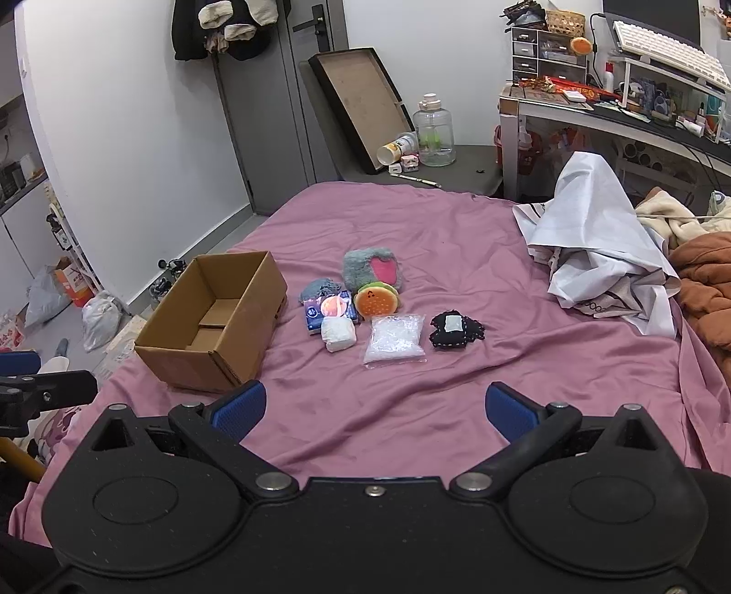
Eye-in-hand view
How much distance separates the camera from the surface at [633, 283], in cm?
Roughly 40.9 centimeters.
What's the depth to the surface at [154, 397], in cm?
About 41.9 centimeters.
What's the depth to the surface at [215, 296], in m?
0.565 meters, roughly.
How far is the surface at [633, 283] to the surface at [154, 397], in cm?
Looks like 74.3 centimeters.
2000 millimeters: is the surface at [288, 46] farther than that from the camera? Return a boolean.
false
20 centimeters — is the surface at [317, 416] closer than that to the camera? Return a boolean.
false
